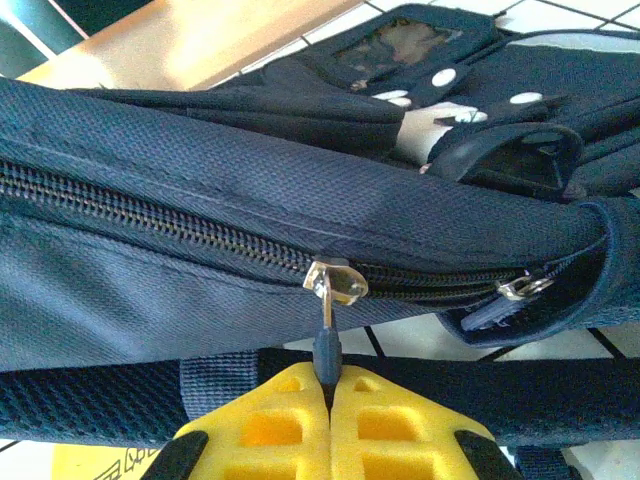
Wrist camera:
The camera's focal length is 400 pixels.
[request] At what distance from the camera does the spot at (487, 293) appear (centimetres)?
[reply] 13
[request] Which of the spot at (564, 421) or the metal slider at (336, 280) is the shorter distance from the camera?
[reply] metal slider at (336, 280)
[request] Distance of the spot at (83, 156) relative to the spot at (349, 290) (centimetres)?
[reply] 7
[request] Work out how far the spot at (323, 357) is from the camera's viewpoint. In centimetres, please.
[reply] 8
